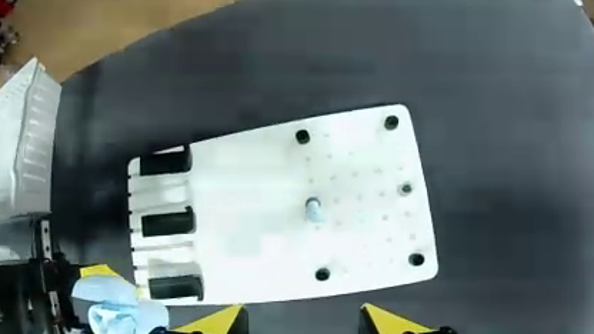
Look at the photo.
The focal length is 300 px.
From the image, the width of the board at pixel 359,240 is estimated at 15.9 cm.
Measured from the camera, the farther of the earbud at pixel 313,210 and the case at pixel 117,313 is the earbud.
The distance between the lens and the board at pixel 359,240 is 25.4 cm.
